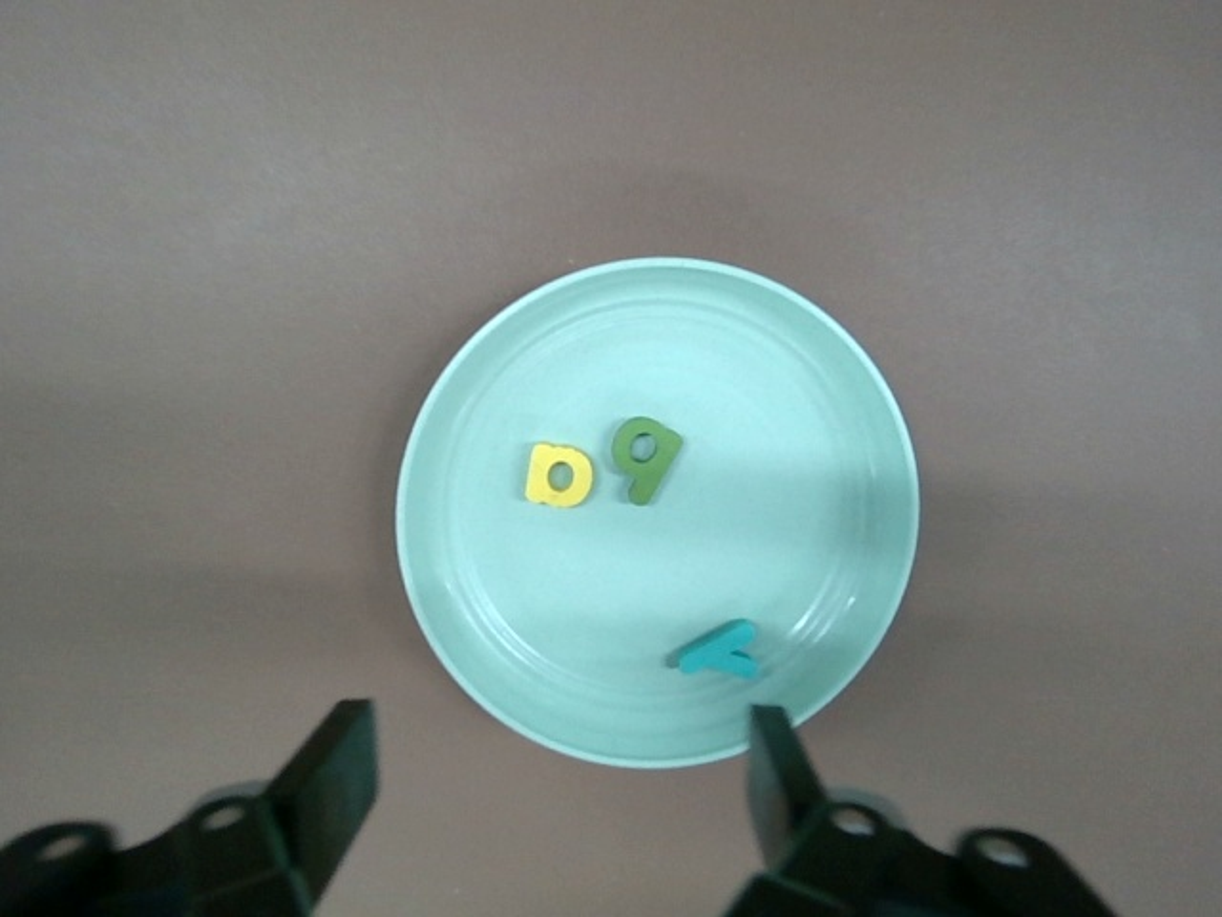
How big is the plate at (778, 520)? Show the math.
Actual size ≈ 19.7 cm
Edge pixels: (398, 512), (917, 512)
Size in pixels = 917 − 398 = 519 px
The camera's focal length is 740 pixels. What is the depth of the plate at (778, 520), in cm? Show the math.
Depth = focal length × actual size ÷ size in pixels = 740 × 19.7 ÷ 519 = 28.1 cm
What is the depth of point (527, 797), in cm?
32.5
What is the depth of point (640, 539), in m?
0.30
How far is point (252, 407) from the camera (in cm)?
29.0
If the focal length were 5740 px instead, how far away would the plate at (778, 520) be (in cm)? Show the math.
Depth = focal length × actual size ÷ size in pixels = 5740 × 19.7 ÷ 519 = 217.9 cm
